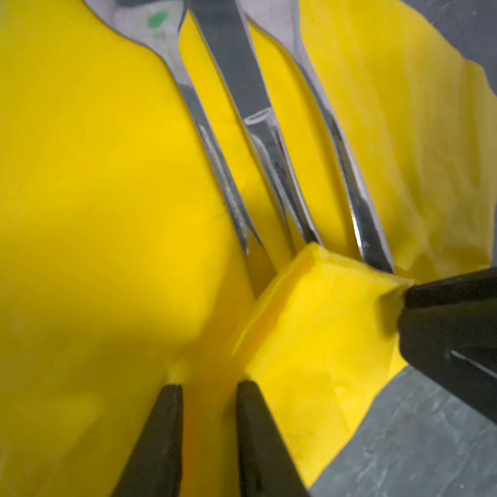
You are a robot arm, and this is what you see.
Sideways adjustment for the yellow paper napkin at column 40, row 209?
1.6 in to the left.
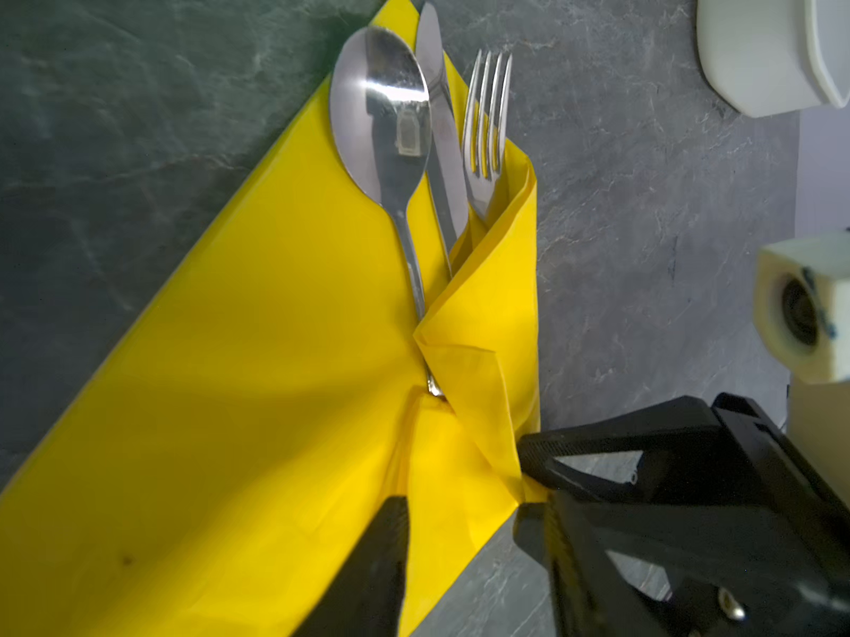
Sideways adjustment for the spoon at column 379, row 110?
1.0 in to the left.
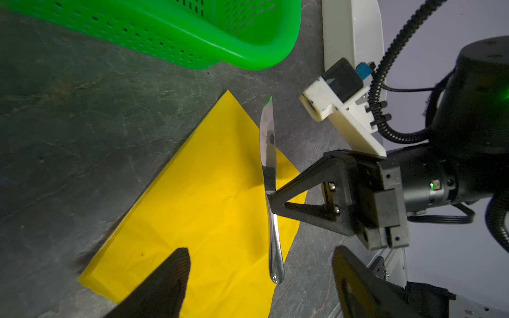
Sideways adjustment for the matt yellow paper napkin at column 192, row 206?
2.5 in to the left.
